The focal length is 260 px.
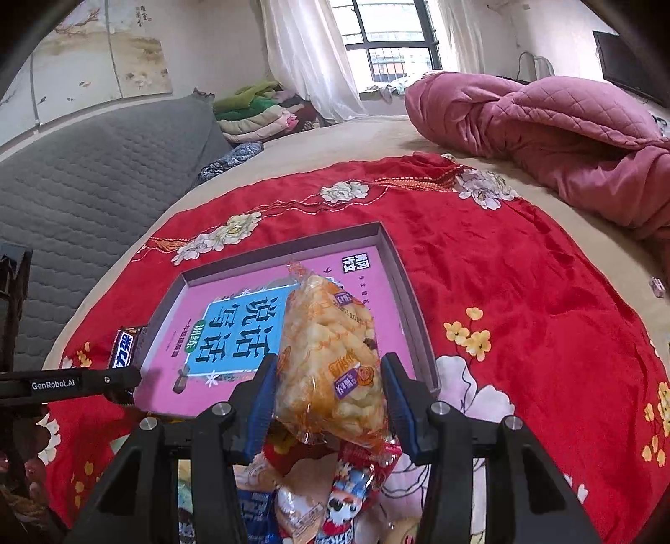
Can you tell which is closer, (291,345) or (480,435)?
(480,435)

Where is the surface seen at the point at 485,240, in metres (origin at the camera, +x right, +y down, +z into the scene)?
(0.193, -0.066, 0.277)

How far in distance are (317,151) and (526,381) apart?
0.958m

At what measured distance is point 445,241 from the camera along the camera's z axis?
0.286 meters

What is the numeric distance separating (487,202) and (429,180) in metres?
0.121

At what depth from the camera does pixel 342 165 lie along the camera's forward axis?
1.913ft

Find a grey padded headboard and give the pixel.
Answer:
(84, 180)

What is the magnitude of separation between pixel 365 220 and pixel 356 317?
277 mm

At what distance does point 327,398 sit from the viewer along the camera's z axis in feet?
0.293

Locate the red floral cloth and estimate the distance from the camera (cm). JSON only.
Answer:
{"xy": [523, 293], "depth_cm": 20.8}

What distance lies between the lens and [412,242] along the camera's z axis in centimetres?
30.2

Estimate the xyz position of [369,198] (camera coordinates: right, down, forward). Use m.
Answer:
(0.064, -0.163, 0.424)

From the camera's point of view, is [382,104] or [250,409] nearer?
[250,409]

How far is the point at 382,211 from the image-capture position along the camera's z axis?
0.382 m

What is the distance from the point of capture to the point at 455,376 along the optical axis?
0.552 ft

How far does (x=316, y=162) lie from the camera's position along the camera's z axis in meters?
0.724

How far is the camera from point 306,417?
0.287 feet

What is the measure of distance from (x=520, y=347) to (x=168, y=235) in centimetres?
72.5

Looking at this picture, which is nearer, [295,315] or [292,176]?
[295,315]

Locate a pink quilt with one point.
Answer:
(565, 134)
